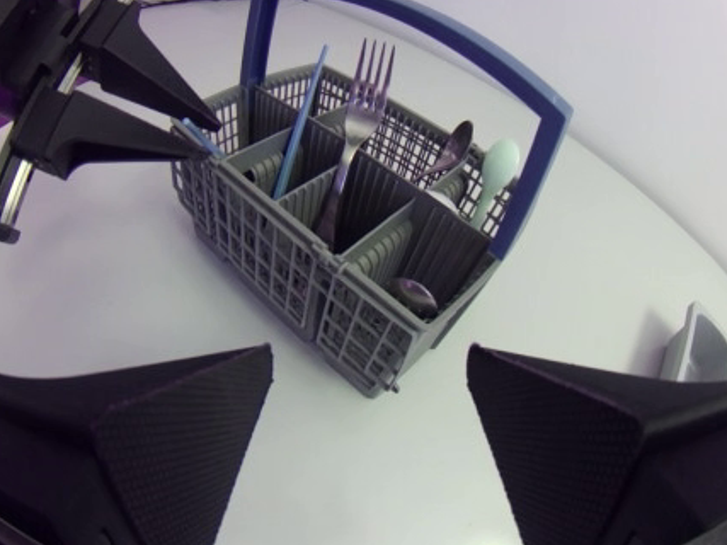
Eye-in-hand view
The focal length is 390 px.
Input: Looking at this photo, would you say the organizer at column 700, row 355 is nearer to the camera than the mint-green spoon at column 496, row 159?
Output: no
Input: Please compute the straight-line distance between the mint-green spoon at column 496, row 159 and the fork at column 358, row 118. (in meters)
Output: 0.098 m
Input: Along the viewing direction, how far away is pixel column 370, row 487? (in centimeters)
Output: 22.7 cm
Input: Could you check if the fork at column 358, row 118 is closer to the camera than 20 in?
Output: yes
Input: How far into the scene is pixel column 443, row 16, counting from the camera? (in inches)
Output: 6.0 in
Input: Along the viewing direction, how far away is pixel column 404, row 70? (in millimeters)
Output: 596 mm
